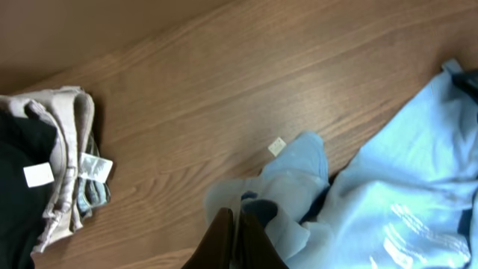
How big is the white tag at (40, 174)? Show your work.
True span: about 3.2 cm
Edge pixels: (26, 177), (51, 172)
Span in the image = sqrt((51 - 26)^2 + (177 - 172)^2) = 25 px
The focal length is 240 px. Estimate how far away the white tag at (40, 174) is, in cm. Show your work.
Depth = focal length * true span / span in the image = 240 * 3.2 / 25 = 30.7 cm
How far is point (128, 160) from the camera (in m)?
0.43
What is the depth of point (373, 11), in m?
0.39
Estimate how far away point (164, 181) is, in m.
0.41
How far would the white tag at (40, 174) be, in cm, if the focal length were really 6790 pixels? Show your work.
Depth = focal length * true span / span in the image = 6790 * 3.2 / 25 = 869.1 cm
